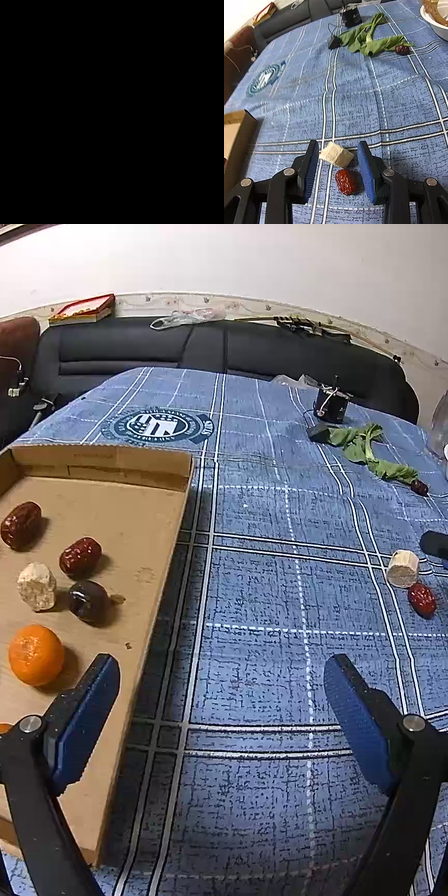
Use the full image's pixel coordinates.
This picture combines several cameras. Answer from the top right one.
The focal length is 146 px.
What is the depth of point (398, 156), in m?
0.141
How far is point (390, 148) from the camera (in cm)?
14.9
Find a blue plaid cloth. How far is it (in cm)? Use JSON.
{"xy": [409, 109], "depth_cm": 16.8}
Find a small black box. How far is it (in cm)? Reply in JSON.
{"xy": [351, 16], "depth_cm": 35.9}
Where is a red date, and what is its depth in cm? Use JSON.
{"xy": [345, 181], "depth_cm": 13.2}
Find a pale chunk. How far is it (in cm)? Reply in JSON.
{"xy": [336, 157], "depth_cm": 14.3}
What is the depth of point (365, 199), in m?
0.126
